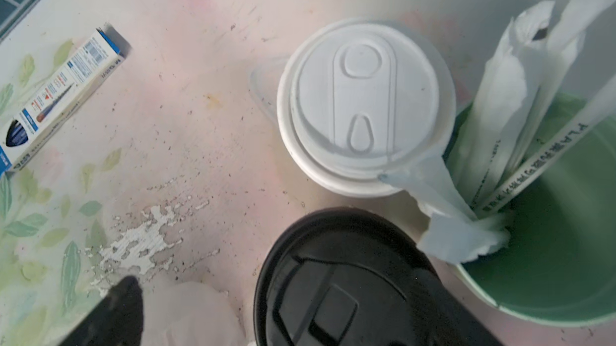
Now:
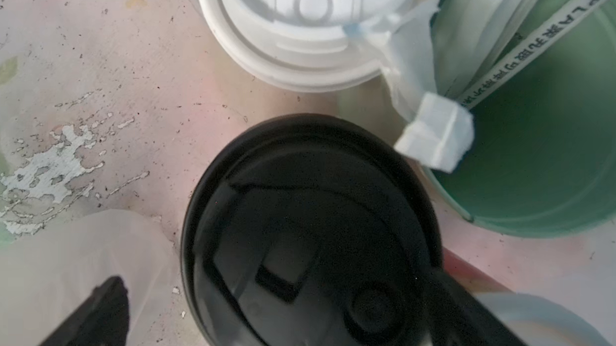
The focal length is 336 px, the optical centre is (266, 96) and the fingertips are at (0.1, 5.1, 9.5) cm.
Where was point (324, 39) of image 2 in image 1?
[368, 166]
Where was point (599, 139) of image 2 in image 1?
[612, 240]
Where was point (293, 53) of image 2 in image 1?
[346, 172]
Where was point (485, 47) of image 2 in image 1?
[500, 163]
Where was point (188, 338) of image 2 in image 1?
out of view
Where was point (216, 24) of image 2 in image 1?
[291, 148]
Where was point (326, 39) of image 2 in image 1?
[370, 166]
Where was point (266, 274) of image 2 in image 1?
[315, 327]
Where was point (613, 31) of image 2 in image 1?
[612, 148]
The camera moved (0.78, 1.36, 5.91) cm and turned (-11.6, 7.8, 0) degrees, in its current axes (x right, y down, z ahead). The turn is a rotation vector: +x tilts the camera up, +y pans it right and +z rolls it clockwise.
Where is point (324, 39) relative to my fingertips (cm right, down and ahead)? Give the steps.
Same point in image 1: (368, 166)
Lens distortion: small, but non-square pixels can throw off triangulation
Estimated depth ≈ 10.4 cm
Right of the camera = (x - centre x) * depth / focal length = (324 - 266) * 10.4 / 336 = 1.8 cm
Down from the camera = (y - centre y) * depth / focal length = (39 - 96) * 10.4 / 336 = -1.8 cm
Offset = (right, down, depth) - fingertips = (1.8, -1.8, 10.4) - (0.1, 5.1, 9.5) = (1.7, -6.9, 0.9) cm
Between the fingers? no
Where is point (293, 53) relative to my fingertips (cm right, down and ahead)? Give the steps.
Same point in image 1: (346, 172)
Lens distortion: small, but non-square pixels can throw off triangulation
Estimated depth ≈ 11.1 cm
Right of the camera = (x - centre x) * depth / focal length = (293 - 266) * 11.1 / 336 = 0.9 cm
Down from the camera = (y - centre y) * depth / focal length = (53 - 96) * 11.1 / 336 = -1.4 cm
Offset = (right, down, depth) - fingertips = (0.9, -1.4, 11.1) - (0.1, 5.1, 9.5) = (0.8, -6.5, 1.6) cm
Between the fingers? no
